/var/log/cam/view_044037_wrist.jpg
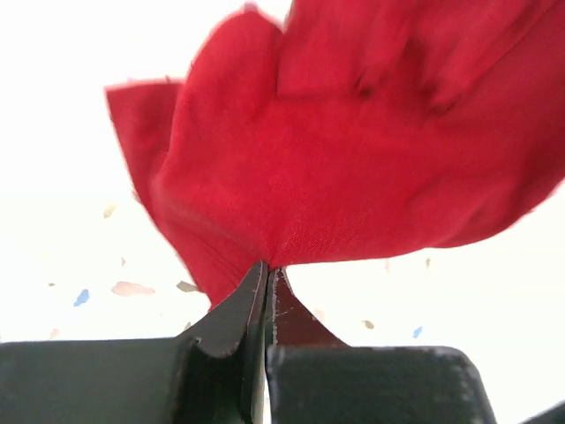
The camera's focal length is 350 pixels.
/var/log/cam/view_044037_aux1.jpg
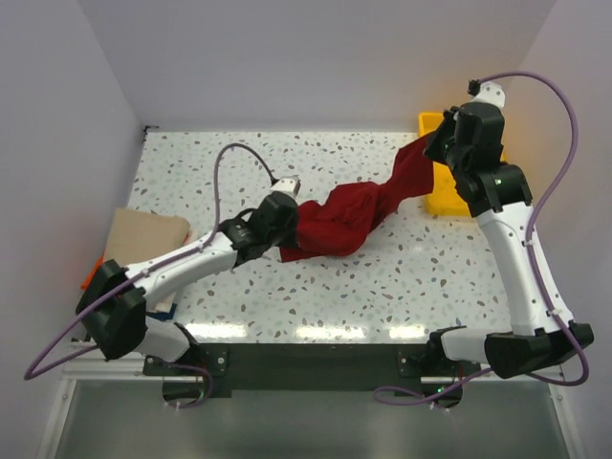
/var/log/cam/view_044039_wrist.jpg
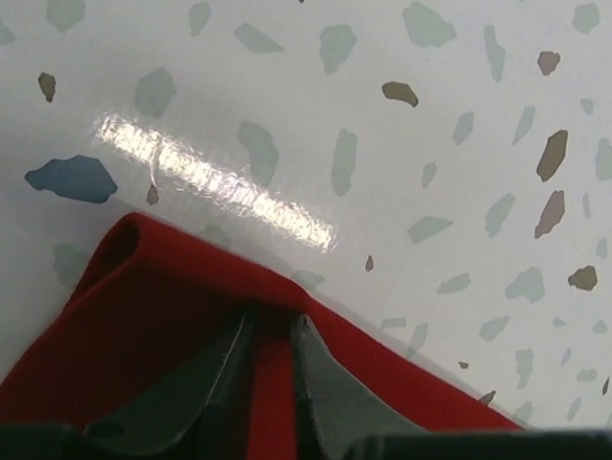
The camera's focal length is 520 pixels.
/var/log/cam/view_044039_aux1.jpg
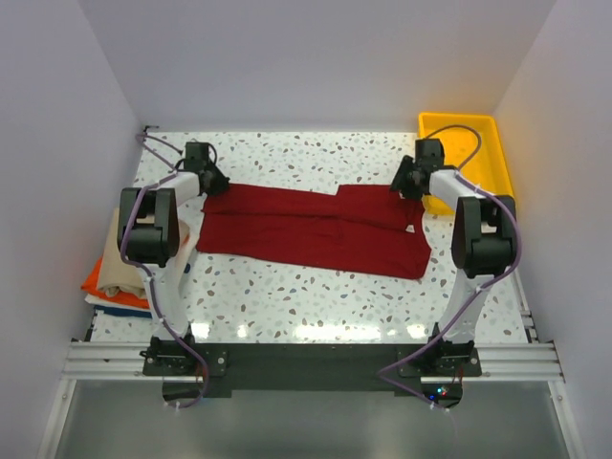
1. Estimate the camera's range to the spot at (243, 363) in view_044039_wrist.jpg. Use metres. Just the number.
0.115
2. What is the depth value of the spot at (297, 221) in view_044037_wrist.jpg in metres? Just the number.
0.210
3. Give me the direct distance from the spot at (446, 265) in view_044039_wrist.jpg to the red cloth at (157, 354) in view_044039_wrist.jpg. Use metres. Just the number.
0.102
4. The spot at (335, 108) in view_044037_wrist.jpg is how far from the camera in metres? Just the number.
0.212
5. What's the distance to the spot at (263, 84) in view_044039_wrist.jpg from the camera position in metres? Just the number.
0.140
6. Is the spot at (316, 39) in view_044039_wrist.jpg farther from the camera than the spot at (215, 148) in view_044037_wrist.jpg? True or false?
false
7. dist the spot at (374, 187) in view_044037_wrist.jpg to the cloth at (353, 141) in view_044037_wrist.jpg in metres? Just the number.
0.032
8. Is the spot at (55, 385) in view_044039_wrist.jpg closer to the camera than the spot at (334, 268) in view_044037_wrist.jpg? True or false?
true
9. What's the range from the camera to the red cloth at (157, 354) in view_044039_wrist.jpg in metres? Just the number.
0.140
